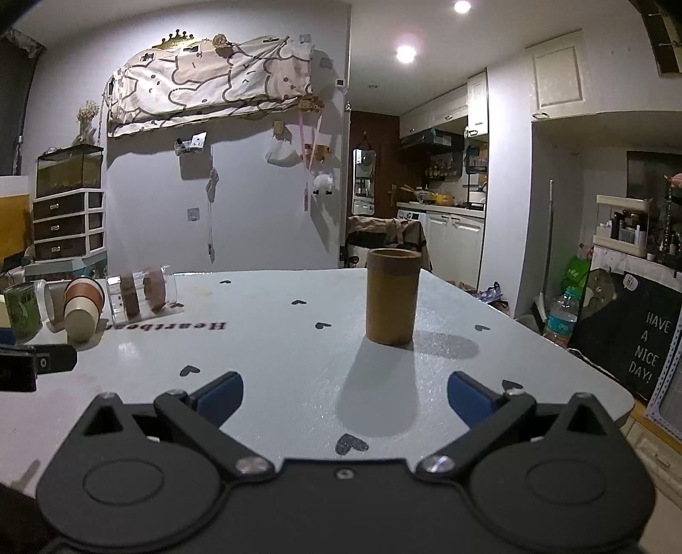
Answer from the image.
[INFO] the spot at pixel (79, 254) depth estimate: 3.2 ft
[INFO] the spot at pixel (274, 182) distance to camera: 4.3 ft
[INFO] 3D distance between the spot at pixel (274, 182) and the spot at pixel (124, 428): 4.5 ft
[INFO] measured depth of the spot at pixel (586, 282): 4.2 ft
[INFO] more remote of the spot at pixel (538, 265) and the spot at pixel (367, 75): the spot at pixel (367, 75)
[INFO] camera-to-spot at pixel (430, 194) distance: 9.9 ft
